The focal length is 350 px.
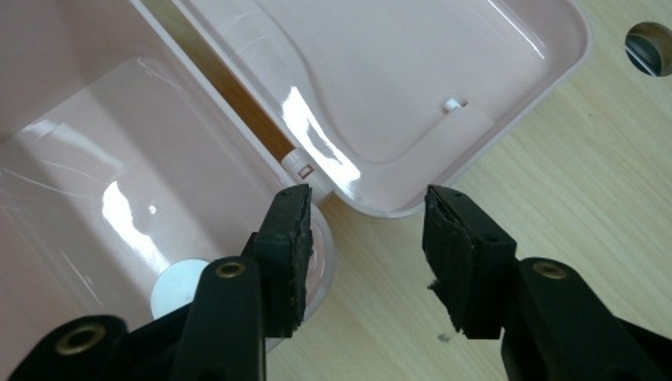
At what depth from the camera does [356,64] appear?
170 millimetres

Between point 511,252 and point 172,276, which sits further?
point 172,276

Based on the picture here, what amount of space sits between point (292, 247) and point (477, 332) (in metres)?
0.045

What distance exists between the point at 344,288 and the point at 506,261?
17.9 cm

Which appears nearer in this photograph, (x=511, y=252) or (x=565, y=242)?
(x=511, y=252)

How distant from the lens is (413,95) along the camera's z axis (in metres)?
0.170

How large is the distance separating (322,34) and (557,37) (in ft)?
0.391

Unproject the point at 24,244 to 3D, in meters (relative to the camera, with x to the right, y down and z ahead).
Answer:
(-0.207, 0.036, 0.230)

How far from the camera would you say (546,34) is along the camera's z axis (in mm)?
179

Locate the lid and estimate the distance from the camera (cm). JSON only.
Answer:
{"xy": [383, 77], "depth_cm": 17.0}

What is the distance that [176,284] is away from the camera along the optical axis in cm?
17.9

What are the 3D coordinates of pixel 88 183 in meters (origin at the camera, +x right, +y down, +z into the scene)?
(-0.171, -0.005, 0.239)

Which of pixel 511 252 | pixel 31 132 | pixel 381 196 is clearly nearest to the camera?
pixel 511 252

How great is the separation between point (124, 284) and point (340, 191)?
19.6 centimetres

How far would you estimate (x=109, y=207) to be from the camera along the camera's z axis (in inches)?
9.36

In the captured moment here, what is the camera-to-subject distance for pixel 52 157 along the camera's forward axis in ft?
0.786

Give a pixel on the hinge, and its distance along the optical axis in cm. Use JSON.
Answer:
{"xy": [303, 168], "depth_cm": 11.3}

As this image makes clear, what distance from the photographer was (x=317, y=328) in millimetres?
234

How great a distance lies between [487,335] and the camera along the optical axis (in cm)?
7.7
